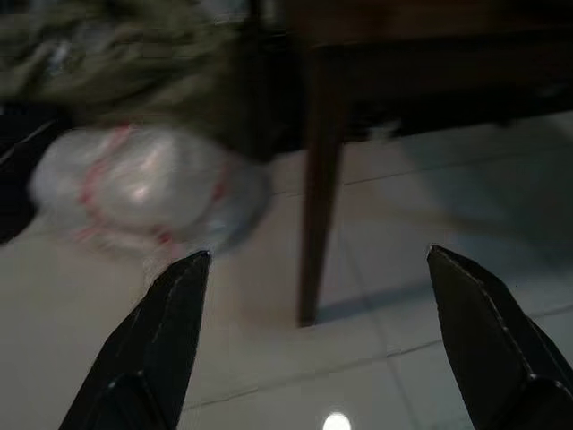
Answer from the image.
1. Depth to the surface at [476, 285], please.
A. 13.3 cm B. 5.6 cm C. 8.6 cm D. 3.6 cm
C
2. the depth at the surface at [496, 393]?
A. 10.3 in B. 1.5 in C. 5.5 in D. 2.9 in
D
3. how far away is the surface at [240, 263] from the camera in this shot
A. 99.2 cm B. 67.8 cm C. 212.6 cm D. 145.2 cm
A
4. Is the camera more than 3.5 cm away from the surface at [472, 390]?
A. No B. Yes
B
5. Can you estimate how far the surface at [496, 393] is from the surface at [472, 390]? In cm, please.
1.0 cm
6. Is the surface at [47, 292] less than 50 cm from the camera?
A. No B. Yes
A
